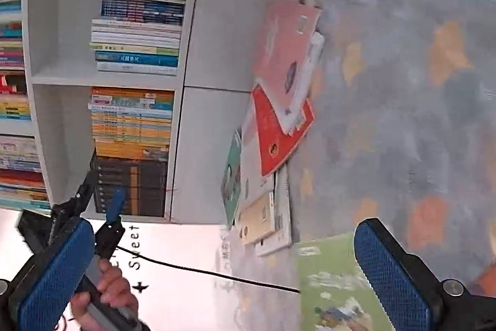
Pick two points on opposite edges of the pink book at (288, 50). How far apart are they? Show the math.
Physical span ≈ 17.7 cm
Endpoints: (274, 110), (300, 3)
Apparent span = √((300 − 274)² + (110 − 3)²) = 110 px
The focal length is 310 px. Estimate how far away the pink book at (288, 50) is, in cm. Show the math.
Distance from the camera = focal length × physical span / apparent span = 310 × 17.7 / 110 = 49.9 cm
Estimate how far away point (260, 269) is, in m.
0.49
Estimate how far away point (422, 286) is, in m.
0.06
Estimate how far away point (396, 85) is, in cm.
24.0
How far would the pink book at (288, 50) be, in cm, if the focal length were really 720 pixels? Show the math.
Distance from the camera = focal length × physical span / apparent span = 720 × 17.7 / 110 = 115.9 cm
